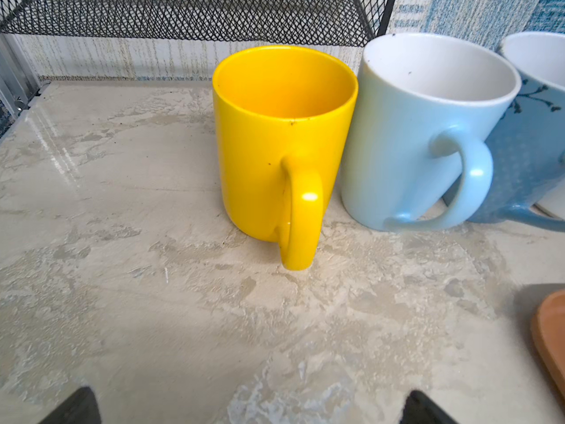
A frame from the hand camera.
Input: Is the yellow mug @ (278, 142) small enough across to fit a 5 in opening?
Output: yep
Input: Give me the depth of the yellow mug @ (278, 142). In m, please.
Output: Looks like 0.145 m.
